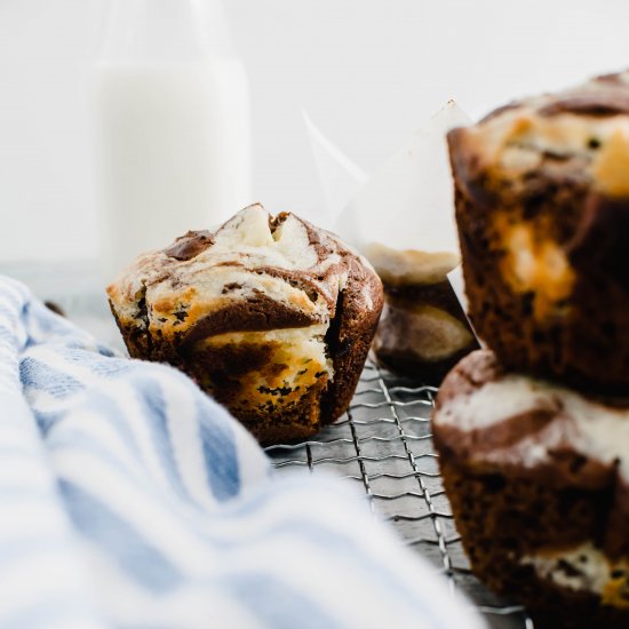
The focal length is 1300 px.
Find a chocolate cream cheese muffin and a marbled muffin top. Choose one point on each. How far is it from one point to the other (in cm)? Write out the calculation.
Chocolate cream cheese muffin: at (256, 319), depth ~ 34.8 cm
Marbled muffin top: at (243, 276), depth ~ 35.0 cm
Offset in the image plane ~ 1.2 cm
Depth offset = 35.0 - 34.8 = 0.2 cm
Straight-line distance = sqrt(offset in the image plane**2 + depth offset**2) = sqrt(1.2**2 + 0.2**2) = 1.2 cm
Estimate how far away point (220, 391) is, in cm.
36.0
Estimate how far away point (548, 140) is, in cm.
26.0
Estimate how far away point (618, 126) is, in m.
0.25
